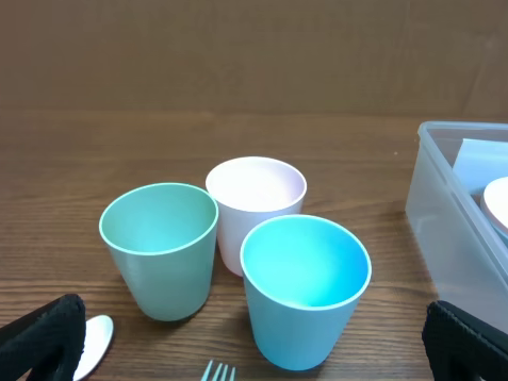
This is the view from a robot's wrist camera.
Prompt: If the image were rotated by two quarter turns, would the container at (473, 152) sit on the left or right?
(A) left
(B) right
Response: A

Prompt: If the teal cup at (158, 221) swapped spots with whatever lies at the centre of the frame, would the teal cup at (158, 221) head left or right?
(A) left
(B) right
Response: B

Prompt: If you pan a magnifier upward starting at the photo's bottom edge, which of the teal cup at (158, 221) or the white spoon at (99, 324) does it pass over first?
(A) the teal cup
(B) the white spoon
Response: B

